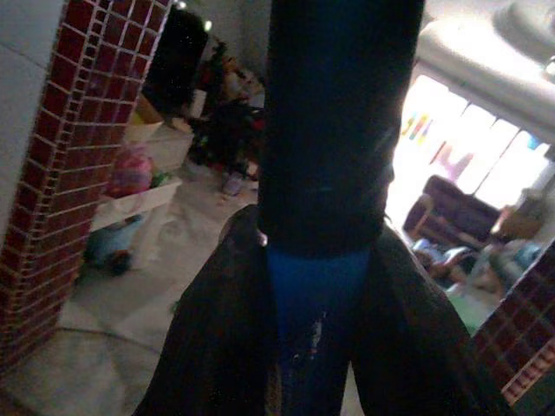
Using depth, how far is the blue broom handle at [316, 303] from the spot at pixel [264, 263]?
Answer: 12 millimeters
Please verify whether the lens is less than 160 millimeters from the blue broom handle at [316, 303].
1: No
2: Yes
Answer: 2: Yes
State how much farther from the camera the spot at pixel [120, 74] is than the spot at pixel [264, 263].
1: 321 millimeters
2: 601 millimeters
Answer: 2: 601 millimeters
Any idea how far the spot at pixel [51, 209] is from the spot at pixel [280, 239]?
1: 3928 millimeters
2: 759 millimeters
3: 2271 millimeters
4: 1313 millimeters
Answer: 2: 759 millimeters
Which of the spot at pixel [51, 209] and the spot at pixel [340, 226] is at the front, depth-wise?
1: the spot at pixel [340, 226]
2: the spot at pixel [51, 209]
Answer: 1: the spot at pixel [340, 226]
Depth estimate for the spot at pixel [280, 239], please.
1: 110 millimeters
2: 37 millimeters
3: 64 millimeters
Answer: 3: 64 millimeters
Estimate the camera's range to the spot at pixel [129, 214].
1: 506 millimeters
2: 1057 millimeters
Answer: 2: 1057 millimeters
